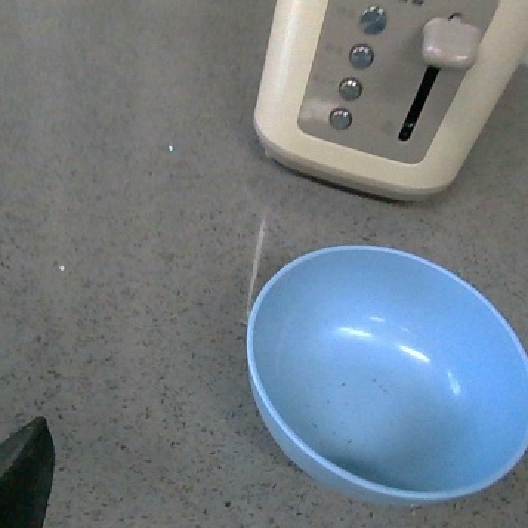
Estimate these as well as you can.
[request] Distance from the jaw tips to the blue bowl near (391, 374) along the approach axis?
A: 26in
B: 7in
C: 11in
D: 17in
[reply] B
[request] Is the blue bowl found on the right side of the jaws from the camera's view?
A: Yes
B: No
[reply] A
